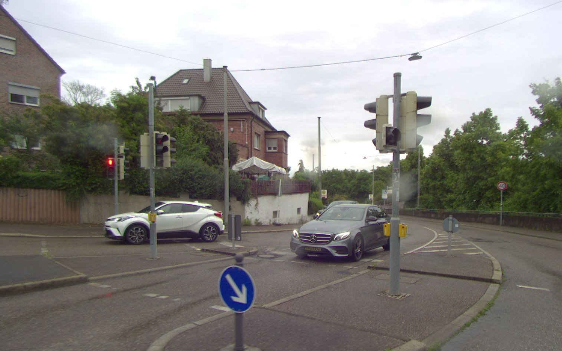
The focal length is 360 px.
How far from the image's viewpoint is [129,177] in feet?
60.9

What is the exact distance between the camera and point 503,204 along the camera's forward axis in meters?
27.3

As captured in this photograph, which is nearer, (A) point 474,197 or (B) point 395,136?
(B) point 395,136

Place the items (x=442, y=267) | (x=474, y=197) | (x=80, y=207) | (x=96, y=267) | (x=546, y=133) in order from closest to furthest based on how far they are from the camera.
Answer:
(x=442, y=267) < (x=96, y=267) < (x=80, y=207) < (x=546, y=133) < (x=474, y=197)

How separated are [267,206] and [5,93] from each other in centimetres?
1872

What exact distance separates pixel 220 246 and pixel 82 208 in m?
9.20

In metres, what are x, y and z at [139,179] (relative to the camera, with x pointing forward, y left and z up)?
(18.71, 7.21, -0.23)

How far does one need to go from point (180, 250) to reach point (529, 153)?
23489 millimetres

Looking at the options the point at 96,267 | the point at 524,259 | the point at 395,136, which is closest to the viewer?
the point at 395,136

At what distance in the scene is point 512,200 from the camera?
27261 millimetres

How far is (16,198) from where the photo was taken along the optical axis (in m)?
17.6

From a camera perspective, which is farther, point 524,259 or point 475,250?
point 475,250

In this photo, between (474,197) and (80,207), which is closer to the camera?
(80,207)

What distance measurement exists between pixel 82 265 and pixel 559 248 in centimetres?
1490

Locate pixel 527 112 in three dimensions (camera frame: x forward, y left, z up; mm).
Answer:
(24541, -16612, 4077)

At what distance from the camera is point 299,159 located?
56.1 m

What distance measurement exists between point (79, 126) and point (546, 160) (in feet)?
84.8

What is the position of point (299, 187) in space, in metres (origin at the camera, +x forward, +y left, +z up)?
(27.99, -1.43, -0.88)

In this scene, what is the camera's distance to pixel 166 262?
9165 mm

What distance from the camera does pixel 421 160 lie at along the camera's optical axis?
50573 mm

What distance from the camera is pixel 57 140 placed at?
17.2m

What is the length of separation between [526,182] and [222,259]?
2338 cm

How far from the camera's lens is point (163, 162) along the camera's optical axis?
30.6 feet
